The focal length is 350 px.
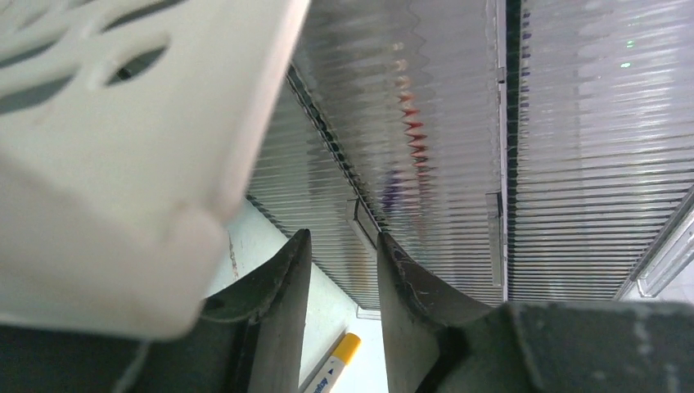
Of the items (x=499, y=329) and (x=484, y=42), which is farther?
(x=484, y=42)

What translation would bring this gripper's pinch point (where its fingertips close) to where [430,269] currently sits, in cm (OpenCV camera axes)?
(4.2, 1.8, 2.6)

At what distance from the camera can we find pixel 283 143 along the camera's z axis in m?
0.111

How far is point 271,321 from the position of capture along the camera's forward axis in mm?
65

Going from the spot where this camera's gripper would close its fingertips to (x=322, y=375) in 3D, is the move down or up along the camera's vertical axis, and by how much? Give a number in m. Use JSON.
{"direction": "down", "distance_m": 0.087}

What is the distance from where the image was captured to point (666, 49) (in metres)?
0.068

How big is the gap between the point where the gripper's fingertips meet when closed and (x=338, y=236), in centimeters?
1.6

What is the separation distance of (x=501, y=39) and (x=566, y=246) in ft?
0.309

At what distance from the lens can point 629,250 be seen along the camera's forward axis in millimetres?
127

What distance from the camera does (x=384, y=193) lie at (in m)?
0.127

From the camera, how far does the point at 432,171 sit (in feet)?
0.364

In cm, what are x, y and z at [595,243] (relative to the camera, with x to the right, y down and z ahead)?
(9.0, 1.7, 12.7)

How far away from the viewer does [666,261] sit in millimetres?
123

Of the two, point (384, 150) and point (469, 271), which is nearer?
point (384, 150)

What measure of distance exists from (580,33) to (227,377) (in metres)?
0.088

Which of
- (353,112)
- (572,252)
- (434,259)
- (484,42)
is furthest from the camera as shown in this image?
(434,259)

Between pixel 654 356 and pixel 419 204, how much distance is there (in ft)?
0.332

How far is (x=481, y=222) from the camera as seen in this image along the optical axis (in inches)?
5.15

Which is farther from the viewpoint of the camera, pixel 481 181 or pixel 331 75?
pixel 481 181

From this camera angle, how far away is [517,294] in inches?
7.22

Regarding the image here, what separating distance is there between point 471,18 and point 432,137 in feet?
0.116

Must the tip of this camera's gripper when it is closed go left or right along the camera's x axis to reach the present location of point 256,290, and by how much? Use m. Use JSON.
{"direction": "left", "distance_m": 0.021}

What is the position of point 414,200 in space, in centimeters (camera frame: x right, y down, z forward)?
(2.4, 0.1, 12.7)

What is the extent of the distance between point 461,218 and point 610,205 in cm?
4.6

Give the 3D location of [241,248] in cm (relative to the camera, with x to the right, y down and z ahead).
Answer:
(-4.6, 2.2, 15.1)

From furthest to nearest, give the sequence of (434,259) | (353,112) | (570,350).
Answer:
(434,259), (353,112), (570,350)
